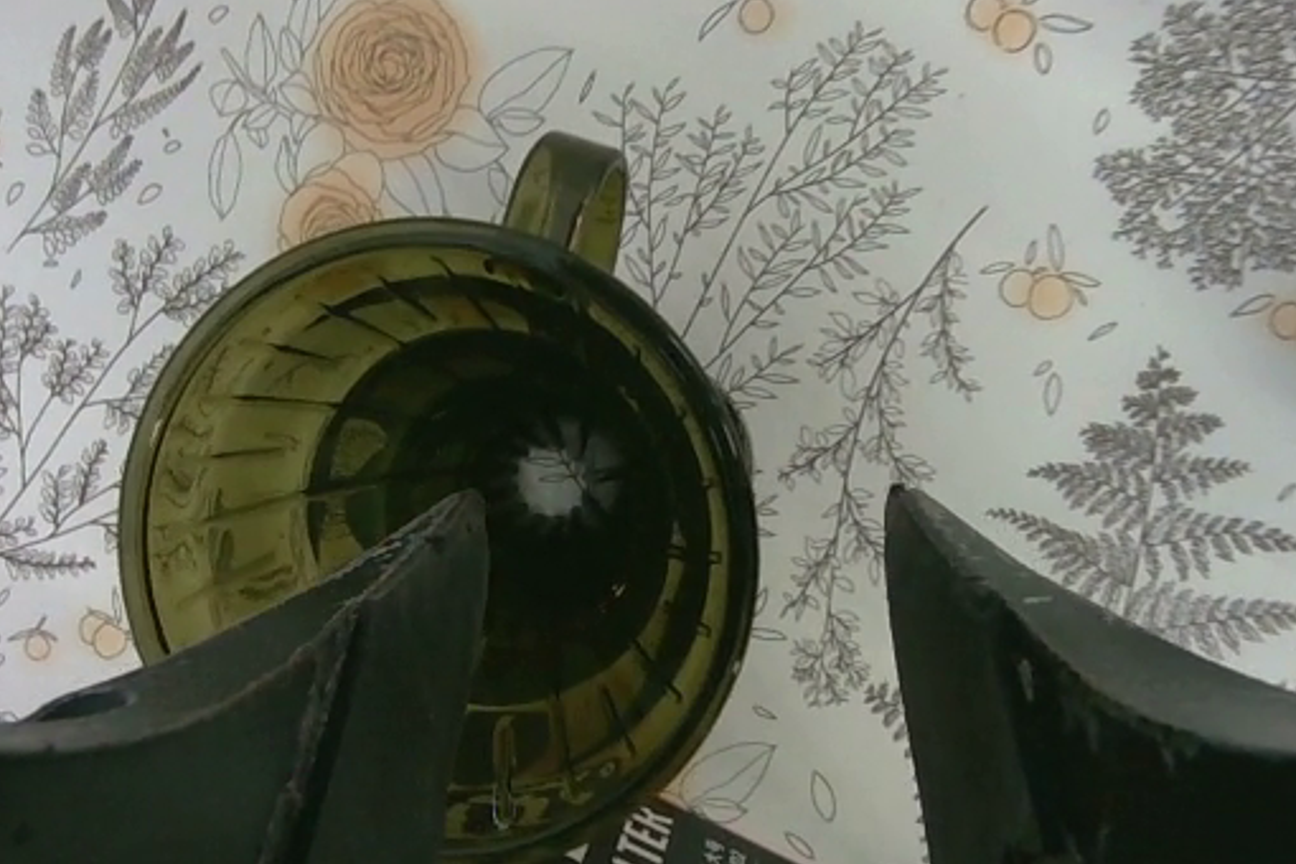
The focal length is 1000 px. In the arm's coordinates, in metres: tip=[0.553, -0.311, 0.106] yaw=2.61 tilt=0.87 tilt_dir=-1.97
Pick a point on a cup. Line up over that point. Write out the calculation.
Cup: at (407, 362)
Where the gripper would land: (695, 509)
Error right in the image ≈ -0.059 m
Error up in the image ≈ 0.025 m
Image right, in the arm's axes = (cos(yaw), sin(yaw)) = (cos(2.61), sin(2.61)) = (-0.862, 0.507)
Image up, in the arm's axes = (-sin(yaw), cos(yaw)) = (-0.507, -0.862)
Move = error right * image right + error up * image up = -0.059 * (-0.862, 0.507) + 0.025 * (-0.507, -0.862) = (0.038, -0.051) m
New position = tip + move = (0.553, -0.311) + (0.038, -0.051) = (0.591, -0.362) m
Distance to move = sqrt(0.038^2 + (-0.051)^2) = 0.064 m
Lined up before moving (within 0.02 m)? 0.064 >= 0.02, so no
